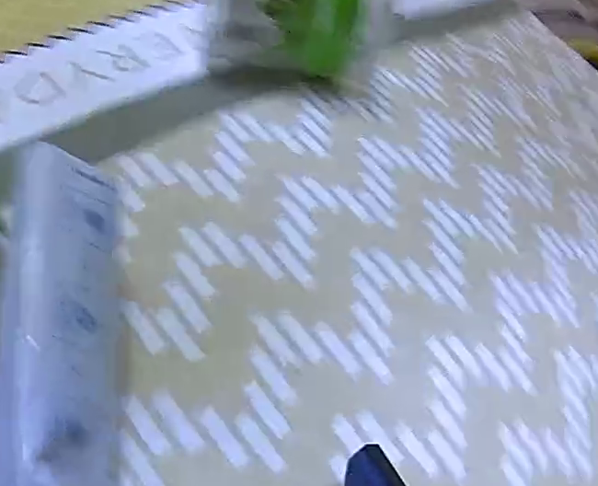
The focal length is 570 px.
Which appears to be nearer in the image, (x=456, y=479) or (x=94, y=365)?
(x=94, y=365)

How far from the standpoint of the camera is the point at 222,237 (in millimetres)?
164

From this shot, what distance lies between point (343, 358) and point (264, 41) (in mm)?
122

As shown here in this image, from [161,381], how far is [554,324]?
0.137m

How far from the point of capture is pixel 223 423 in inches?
5.07

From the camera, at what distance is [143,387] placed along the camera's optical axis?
0.128 m

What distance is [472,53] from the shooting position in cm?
29.5

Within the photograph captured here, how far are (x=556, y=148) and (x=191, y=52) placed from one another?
0.179 meters

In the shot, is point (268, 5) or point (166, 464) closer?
point (166, 464)

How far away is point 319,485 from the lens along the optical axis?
0.416ft

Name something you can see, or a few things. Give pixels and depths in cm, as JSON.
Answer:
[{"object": "long plastic wrapper", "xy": [69, 446], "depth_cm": 8.8}, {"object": "desk", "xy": [446, 262], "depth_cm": 18.6}]

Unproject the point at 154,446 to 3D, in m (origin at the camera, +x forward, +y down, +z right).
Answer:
(0.120, 0.046, -0.032)

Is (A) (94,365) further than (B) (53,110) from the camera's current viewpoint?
No

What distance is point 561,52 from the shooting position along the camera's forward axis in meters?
0.354

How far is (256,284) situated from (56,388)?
0.075 metres

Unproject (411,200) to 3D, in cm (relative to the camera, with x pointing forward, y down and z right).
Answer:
(20.0, -1.6, 4.1)

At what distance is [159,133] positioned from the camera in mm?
183

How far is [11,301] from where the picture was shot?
0.303ft
